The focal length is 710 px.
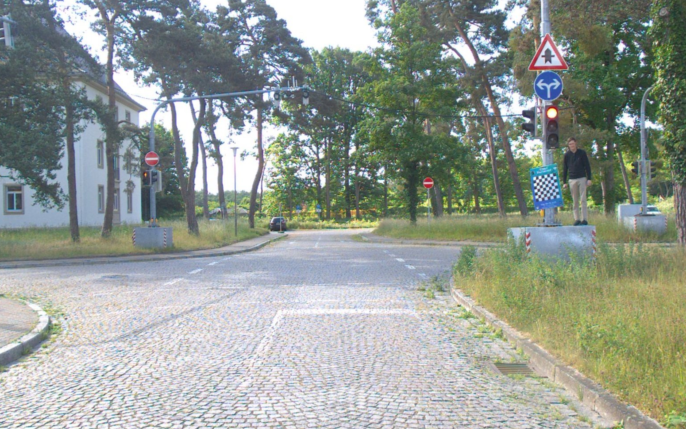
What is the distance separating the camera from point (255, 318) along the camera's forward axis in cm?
1085

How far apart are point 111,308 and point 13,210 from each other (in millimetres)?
46194

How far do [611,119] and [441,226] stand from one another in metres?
14.1

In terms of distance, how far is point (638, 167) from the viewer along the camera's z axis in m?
32.5

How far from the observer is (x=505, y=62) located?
43066 mm

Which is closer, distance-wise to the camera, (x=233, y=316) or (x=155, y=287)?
(x=233, y=316)

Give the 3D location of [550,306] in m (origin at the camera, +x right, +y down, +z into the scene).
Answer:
(2.74, 1.15, 9.42)

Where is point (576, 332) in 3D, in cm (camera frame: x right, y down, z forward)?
(258, 124, 792)

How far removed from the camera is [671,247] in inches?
526

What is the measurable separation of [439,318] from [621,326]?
4182 millimetres

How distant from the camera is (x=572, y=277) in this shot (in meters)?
11.0

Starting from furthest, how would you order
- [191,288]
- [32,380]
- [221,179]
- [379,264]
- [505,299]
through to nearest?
[221,179] > [379,264] > [191,288] > [505,299] > [32,380]

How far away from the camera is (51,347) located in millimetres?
9473

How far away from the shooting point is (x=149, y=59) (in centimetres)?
3368

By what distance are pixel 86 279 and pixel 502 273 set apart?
1197 cm

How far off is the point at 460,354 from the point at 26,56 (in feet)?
81.6

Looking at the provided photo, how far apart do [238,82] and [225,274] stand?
764 inches

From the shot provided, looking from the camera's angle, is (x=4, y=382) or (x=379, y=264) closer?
(x=4, y=382)

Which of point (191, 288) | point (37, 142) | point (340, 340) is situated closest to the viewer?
point (340, 340)

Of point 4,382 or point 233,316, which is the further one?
point 233,316

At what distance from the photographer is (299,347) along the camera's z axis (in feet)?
26.9

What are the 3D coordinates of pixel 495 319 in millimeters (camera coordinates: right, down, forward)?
(2120, 1393, 9969)

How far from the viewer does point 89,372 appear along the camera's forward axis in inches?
295
